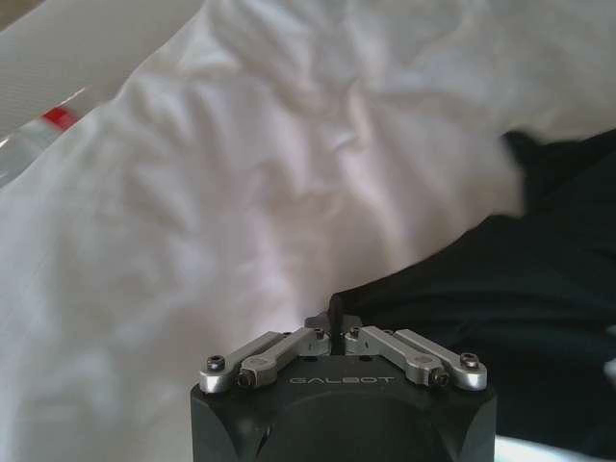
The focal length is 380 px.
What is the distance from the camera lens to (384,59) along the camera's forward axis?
17.32 inches

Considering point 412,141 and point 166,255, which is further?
point 412,141

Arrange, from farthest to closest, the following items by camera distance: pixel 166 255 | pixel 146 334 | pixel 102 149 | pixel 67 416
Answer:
1. pixel 102 149
2. pixel 166 255
3. pixel 146 334
4. pixel 67 416

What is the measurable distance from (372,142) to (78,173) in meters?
0.230

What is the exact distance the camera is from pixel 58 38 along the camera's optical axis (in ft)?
2.358

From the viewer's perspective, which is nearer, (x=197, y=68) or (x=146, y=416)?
(x=146, y=416)

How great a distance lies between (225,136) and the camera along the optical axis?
32.8cm

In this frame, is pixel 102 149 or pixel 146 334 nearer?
pixel 146 334

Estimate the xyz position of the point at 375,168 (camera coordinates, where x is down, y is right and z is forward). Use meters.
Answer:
(-0.055, 0.055, 0.314)

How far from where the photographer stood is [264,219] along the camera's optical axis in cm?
28.3

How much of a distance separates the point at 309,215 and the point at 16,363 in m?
0.191

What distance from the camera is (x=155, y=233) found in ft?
0.829

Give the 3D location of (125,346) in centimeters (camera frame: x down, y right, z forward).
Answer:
(5.8, -9.5, 19.6)

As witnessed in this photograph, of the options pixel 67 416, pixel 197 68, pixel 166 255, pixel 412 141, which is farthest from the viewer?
pixel 197 68

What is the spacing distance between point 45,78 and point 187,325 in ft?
2.116

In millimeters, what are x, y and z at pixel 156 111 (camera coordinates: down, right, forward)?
(-106, -131, 324)

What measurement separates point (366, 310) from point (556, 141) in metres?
0.268

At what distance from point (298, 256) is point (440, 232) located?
112 millimetres

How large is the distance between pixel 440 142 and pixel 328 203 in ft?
0.398

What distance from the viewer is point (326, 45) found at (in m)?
0.443

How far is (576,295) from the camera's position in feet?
0.766

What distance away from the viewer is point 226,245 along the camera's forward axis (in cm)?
26.5

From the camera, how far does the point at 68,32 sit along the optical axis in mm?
738
